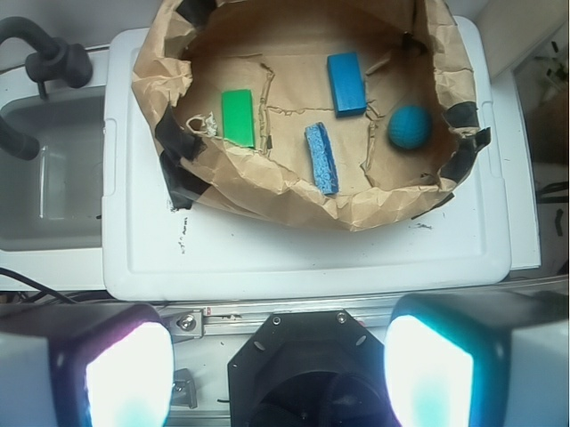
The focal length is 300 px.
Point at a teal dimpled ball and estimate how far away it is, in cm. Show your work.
Position in the image: (411, 122)
Edges: (388, 127), (431, 127)
Span in pixels = 431 - 388 = 43 px
True span ~ 3.7 cm
Distance = focal length * true span / span in pixels = 300 * 3.7 / 43 = 25.8 cm
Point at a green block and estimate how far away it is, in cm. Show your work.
Position in the image: (236, 101)
Edges: (223, 119), (252, 118)
Span in pixels = sqrt((252 - 223)**2 + (119 - 118)**2) = 29 px
True span ~ 2.8 cm
Distance = focal length * true span / span in pixels = 300 * 2.8 / 29 = 29.0 cm
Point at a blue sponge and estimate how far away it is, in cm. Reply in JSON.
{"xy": [315, 133], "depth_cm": 27.5}
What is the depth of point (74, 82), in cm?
30.0
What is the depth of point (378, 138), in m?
0.291
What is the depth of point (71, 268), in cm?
29.4
